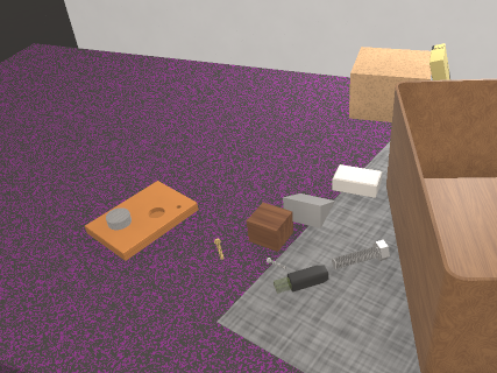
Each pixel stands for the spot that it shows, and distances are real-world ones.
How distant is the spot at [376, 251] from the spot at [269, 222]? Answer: 11.6 cm
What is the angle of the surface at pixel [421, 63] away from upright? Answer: 90°
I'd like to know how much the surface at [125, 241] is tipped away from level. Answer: 1°
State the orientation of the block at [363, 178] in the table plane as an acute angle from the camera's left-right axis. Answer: 23°
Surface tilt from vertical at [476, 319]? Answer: 0°
